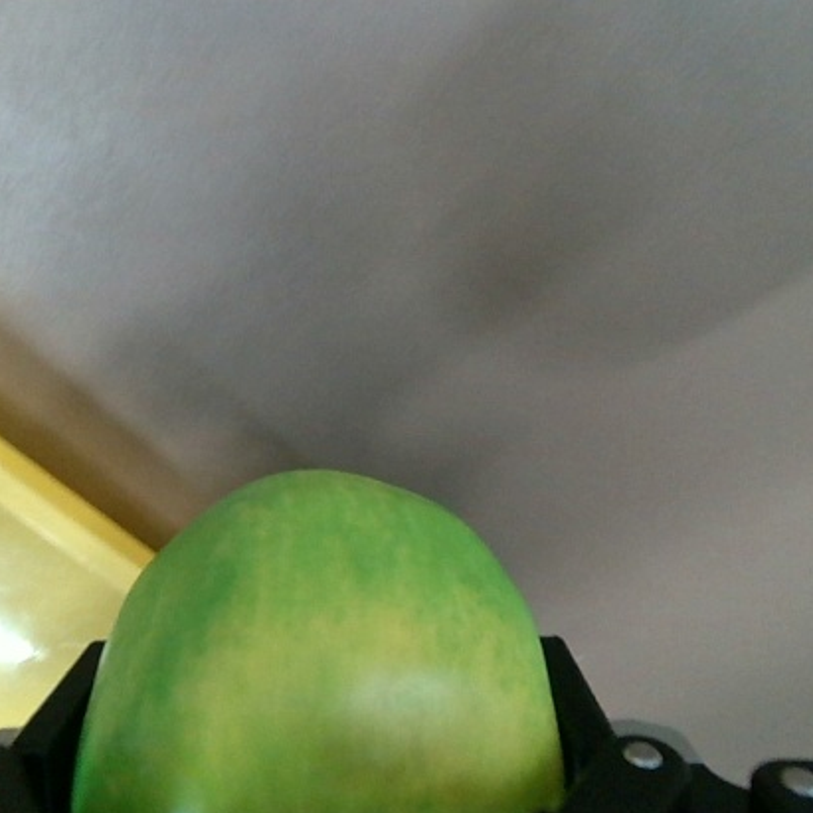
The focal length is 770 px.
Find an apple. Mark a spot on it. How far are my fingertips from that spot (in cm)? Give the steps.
Where the fingertips would meet: at (328, 659), depth ≈ 16.4 cm
Apple: at (323, 679), depth ≈ 10.1 cm
Ahead = object depth - fingertip depth = 10.1 - 16.4 = -6.3 cm
Right of the fingertips ≈ 0.3 cm
Down from the fingertips ≈ -2.0 cm
Straight-line distance = √(ahead² + right² + down²) = √((-6.3)² + 0.3² + (-2.0)²) = 6.6 cm
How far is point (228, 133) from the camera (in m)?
0.196
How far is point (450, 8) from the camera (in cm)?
17.5
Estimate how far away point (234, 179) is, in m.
0.204
